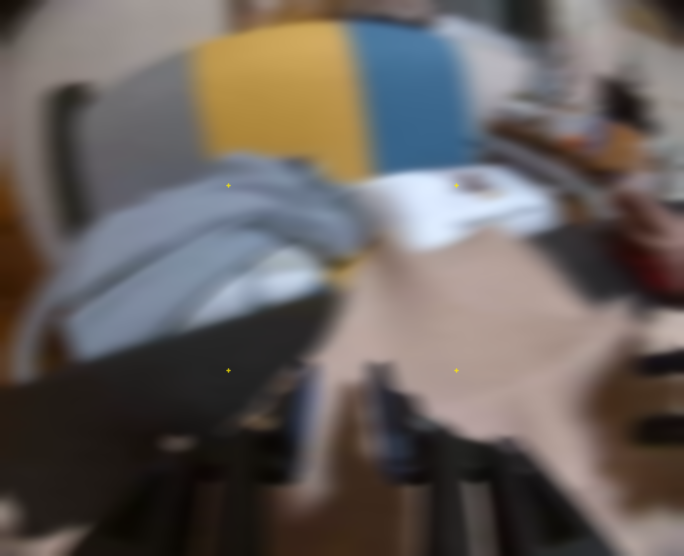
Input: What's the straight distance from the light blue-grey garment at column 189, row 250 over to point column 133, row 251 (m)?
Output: Roughly 0.117 meters.
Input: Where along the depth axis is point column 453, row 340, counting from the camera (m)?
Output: Roughly 0.167 meters.
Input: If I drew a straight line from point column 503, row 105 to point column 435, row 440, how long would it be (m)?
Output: Roughly 1.359 meters.
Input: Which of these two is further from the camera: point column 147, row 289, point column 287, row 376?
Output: Point column 147, row 289.
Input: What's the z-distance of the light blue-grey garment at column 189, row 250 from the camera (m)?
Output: Roughly 0.367 meters.
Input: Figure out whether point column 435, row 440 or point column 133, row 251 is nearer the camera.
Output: Point column 435, row 440.
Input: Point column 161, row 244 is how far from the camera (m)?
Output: Roughly 0.368 meters.
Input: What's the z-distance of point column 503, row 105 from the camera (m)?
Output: Roughly 0.910 meters.
